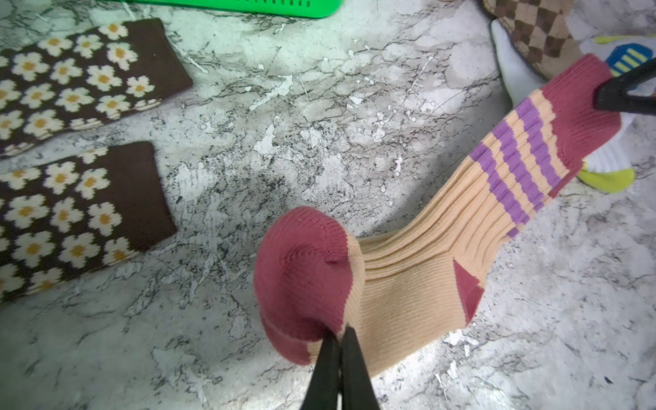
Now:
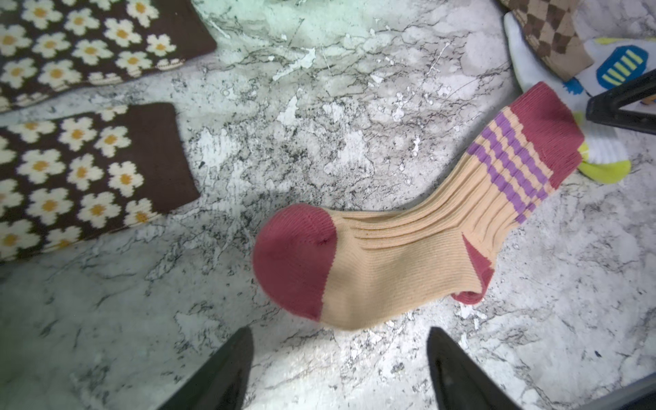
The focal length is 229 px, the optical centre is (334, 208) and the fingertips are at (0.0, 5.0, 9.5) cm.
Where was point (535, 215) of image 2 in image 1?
[531, 230]
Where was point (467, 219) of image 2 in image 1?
[459, 241]
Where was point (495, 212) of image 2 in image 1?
[489, 226]
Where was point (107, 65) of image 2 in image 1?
[88, 111]
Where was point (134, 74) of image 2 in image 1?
[113, 117]
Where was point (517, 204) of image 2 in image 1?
[516, 213]
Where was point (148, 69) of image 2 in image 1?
[126, 111]
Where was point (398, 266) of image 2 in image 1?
[390, 301]
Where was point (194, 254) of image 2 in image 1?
[172, 289]
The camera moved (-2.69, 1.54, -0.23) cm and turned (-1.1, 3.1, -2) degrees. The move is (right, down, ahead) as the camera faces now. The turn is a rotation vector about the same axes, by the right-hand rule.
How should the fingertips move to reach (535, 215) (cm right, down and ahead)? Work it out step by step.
Same point in image 1: (531, 230)
Lens distortion: small
Corrected for the turn = (531, 230) rotated by (1.1, -3.1, 2) degrees = (509, 231)
Shift in x = 509 - 535 = -26 px
Pixels from centre = 509 - 334 = 175 px
Depth = (focal length · move right - pixels from centre · move ahead) / shift = (229 · (-2.69) - 175 · (-0.23)) / (-26) = (-616.01 - (-40.25)) / (-26) = -575.76 / (-26) = 22.1 cm
Right of the camera = (x - centre x) · depth / focal length = (535 - 334) · 22.1 / 229 = 19.4 cm
Down from the camera = (y - centre y) · depth / focal length = (215 - 208) · 22.1 / 229 = 0.7 cm
Offset = (right, down, depth) - fingertips = (19.4, 0.7, 22.1) - (0.0, 5.0, 9.5) = (19.4, -4.3, 12.6) cm
Is that point where the fingertips would close? no
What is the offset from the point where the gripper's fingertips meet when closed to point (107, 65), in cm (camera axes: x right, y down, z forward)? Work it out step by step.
Same point in image 1: (88, 111)
Lens distortion: small
Corrected for the turn = (88, 111) rotated by (1.1, -3.1, 2) degrees = (61, 90)
Shift in x = 61 - 107 = -46 px
Pixels from centre = 61 - 334 = -273 px
Depth = (focal length · move right - pixels from centre · move ahead) / shift = (229 · (-2.69) - (-273) · (-0.23)) / (-46) = (-616.01 - 62.79) / (-46) = -678.8 / (-46) = 14.8 cm
Right of the camera ≈ -14.7 cm
Down from the camera ≈ -8.7 cm
Offset = (right, down, depth) - fingertips = (-14.7, -8.7, 14.8) - (0.0, 5.0, 9.5) = (-14.7, -13.7, 5.3) cm
Is that point where the fingertips would close? no
